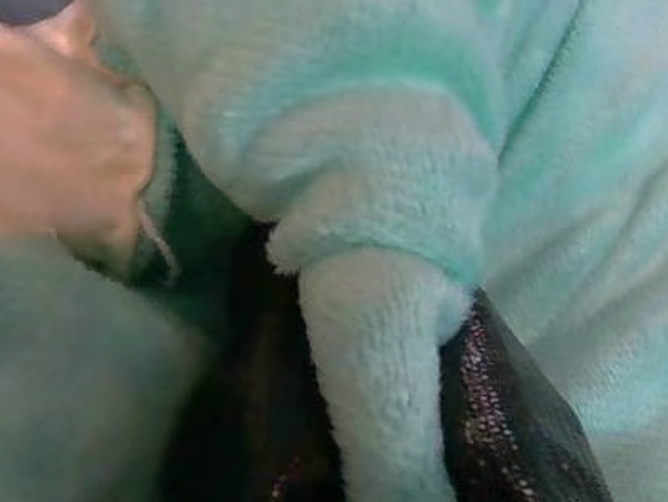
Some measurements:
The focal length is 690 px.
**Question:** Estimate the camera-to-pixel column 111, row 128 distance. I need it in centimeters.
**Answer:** 8.6 cm

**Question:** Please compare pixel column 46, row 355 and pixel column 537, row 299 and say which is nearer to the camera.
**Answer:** pixel column 46, row 355

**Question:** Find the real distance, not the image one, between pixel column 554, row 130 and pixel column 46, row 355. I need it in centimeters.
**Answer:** 7.8 cm

